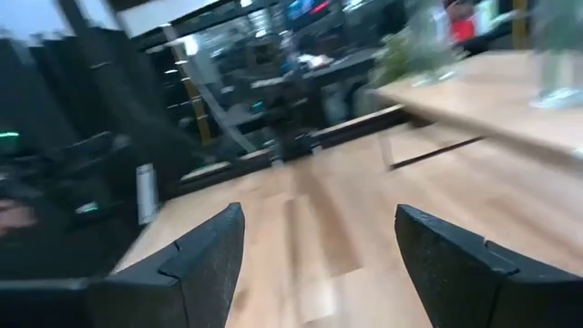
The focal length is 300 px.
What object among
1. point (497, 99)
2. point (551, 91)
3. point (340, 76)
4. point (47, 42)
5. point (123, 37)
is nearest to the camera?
point (551, 91)

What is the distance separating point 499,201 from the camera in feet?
1.21

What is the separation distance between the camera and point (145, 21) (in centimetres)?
333.7

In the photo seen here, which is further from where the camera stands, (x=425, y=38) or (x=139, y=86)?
(x=139, y=86)

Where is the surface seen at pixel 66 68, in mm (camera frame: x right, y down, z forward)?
(-1854, -758, 2328)

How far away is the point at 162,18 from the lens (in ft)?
10.98

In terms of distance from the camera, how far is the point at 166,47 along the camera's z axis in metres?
3.42

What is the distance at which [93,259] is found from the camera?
0.79 meters

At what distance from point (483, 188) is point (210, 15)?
370.6 cm

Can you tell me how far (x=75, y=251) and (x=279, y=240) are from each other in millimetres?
728

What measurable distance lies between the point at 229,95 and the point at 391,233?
1.256 feet

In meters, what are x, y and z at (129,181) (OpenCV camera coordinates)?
(-0.461, 0.050, 0.803)

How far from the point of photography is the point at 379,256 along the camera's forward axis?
1.137ft

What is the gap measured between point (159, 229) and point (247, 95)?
0.34 metres

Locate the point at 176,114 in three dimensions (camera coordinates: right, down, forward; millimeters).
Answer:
(-1499, -608, 3625)

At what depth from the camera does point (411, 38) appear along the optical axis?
41.0cm

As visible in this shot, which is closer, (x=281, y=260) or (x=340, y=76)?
(x=281, y=260)

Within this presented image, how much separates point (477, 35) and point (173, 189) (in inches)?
93.05

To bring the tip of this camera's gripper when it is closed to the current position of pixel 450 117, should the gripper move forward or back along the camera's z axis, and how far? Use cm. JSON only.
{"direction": "forward", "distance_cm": 17.0}

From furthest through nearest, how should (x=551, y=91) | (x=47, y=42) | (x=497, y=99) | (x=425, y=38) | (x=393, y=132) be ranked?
(x=47, y=42) > (x=393, y=132) > (x=425, y=38) > (x=497, y=99) > (x=551, y=91)

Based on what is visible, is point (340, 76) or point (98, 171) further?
point (340, 76)

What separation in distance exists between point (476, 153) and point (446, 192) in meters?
0.13

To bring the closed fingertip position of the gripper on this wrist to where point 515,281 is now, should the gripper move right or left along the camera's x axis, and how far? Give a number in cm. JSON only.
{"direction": "right", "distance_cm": 3.1}

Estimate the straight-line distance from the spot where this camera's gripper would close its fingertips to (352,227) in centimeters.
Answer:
32.3

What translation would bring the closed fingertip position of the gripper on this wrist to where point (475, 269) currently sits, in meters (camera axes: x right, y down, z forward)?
(0.029, 0.005, -0.044)

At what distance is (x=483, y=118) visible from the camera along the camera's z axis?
0.24 meters

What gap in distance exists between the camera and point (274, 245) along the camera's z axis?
433mm
